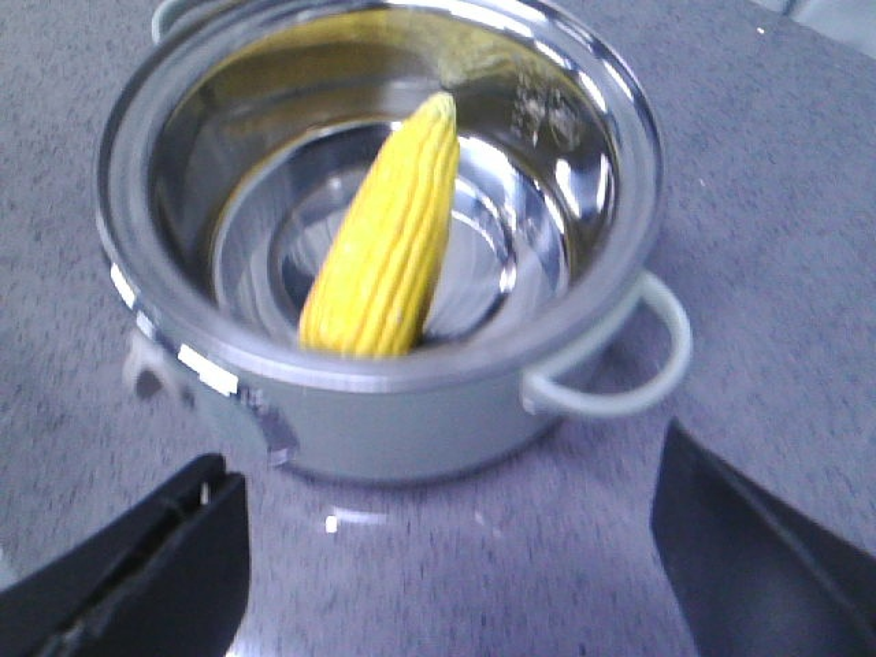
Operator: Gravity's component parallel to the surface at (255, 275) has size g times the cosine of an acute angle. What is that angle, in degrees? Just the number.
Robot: 60
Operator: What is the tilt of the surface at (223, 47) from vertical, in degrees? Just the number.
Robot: 40
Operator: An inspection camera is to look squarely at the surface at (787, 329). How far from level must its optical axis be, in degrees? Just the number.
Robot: 90
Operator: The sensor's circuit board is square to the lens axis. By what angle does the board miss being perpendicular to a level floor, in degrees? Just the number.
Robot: 62
